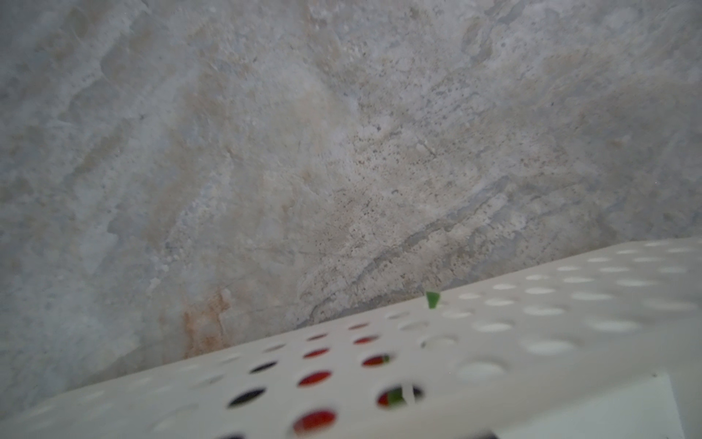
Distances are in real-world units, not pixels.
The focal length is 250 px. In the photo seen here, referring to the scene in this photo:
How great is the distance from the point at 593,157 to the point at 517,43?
7.1 cm

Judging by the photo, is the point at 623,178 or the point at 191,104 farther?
the point at 623,178

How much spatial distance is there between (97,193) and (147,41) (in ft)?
0.227

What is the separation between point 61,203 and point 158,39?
7.9 cm

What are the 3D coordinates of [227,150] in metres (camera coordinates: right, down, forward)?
(-0.053, -0.031, 0.111)

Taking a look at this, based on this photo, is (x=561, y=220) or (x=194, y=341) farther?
(x=561, y=220)

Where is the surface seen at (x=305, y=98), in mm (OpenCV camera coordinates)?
(-19, -56, 117)

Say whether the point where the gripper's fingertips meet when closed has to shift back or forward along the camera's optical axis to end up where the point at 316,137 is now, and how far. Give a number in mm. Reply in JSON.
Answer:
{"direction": "forward", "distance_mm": 21}

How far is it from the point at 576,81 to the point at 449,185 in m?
0.097

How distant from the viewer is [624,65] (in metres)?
0.140

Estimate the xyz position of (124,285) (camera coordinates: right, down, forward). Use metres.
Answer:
(-0.091, 0.024, 0.101)

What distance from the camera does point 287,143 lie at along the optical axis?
114mm

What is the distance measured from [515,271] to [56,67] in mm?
225

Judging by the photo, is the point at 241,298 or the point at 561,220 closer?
the point at 241,298

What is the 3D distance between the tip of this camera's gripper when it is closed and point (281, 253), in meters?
0.049

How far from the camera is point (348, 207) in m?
0.114

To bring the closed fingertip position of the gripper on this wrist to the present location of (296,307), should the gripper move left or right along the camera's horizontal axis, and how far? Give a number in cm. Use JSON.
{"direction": "left", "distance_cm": 2.1}

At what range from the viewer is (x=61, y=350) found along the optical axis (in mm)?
96

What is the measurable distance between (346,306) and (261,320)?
37 mm

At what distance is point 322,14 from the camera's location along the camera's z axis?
12.4 centimetres

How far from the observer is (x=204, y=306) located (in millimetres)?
103

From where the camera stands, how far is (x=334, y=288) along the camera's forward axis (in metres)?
0.110

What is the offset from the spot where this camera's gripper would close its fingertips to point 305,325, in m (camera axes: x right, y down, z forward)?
(-0.017, -0.009, 0.012)

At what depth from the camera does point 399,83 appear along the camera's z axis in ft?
0.407

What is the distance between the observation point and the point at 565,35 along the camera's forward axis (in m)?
0.138
